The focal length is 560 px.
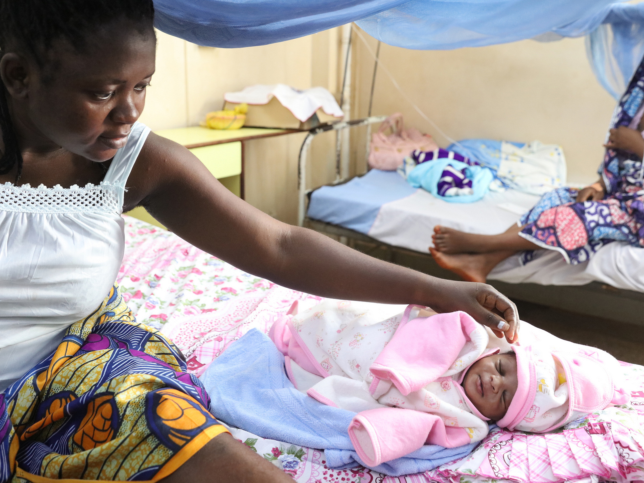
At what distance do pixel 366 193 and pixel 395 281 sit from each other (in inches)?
83.0

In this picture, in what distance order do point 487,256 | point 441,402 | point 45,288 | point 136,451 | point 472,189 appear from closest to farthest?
point 136,451
point 45,288
point 441,402
point 487,256
point 472,189

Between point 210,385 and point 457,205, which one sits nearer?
point 210,385

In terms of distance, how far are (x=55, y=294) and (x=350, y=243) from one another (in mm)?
2825

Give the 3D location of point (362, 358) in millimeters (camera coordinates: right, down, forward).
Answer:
(89, 254, 1213)

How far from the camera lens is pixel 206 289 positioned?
1746 millimetres

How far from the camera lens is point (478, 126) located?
4.20 metres

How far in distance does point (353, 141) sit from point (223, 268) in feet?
9.88

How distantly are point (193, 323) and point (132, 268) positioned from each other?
46 centimetres

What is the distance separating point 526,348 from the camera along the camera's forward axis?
46.7 inches

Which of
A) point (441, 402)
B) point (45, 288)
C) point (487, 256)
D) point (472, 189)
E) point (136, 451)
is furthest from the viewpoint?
point (472, 189)

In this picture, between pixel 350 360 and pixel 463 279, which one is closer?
pixel 350 360

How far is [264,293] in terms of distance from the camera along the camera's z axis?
169 cm

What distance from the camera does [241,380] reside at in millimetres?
1186

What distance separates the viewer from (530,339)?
1.26 metres

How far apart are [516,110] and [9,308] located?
382 centimetres

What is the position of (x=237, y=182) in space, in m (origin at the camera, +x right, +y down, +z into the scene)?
(-0.50, -0.35, 3.31)

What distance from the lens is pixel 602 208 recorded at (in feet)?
8.34

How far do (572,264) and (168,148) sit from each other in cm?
206

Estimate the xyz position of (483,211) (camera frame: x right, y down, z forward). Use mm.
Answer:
(873, -163, 3020)

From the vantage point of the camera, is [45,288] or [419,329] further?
[419,329]

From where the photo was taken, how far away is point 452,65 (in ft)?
13.7

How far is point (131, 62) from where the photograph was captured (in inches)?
30.5
